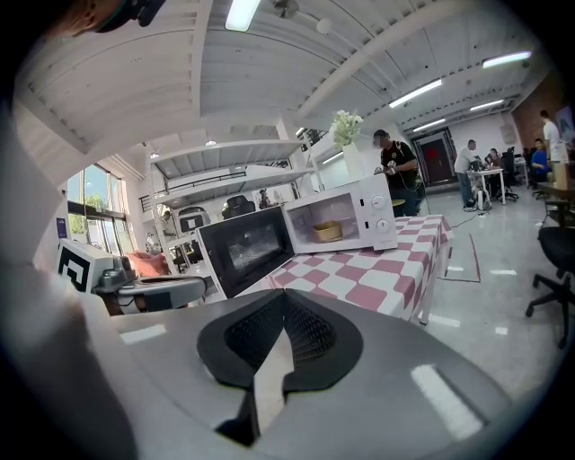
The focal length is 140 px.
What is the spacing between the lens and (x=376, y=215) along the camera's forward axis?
14.66 inches

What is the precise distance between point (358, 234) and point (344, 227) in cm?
7.6

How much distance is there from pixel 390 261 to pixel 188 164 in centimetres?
195.5

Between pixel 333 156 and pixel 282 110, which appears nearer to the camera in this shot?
pixel 282 110

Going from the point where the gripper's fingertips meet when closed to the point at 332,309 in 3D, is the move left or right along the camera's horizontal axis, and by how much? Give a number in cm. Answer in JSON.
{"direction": "right", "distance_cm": 3.5}

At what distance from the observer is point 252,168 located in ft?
13.613

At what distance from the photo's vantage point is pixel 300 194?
2231mm

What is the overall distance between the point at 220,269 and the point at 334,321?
0.387 m

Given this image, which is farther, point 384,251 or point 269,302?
point 384,251

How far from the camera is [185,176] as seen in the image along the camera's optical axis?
61.34 inches

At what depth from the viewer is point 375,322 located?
0.052 m

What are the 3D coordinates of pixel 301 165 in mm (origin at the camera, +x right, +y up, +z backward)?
(247, 1002, -2155)

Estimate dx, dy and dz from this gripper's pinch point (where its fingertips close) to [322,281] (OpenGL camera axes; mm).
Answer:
(111, -109, -260)

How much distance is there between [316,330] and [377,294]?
267 mm

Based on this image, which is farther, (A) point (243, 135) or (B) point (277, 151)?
(A) point (243, 135)

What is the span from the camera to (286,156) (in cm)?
211.1

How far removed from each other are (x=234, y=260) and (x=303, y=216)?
0.466m

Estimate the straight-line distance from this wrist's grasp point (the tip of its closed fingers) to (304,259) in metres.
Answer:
0.481

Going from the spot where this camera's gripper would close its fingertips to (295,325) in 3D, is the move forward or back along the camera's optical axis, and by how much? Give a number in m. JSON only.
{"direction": "back", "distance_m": 0.020}

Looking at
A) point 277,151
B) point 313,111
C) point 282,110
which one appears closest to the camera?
point 277,151

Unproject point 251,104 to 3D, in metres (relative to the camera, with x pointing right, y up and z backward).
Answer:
(-0.596, 2.030, -1.792)

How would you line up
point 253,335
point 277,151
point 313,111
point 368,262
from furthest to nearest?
1. point 313,111
2. point 277,151
3. point 368,262
4. point 253,335

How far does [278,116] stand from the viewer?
207.6cm

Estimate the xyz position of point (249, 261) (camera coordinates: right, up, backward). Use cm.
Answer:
(-13.0, -12.7, -45.4)

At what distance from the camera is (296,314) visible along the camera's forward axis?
3.42 inches

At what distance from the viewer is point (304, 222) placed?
758 mm

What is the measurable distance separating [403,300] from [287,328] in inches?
10.93
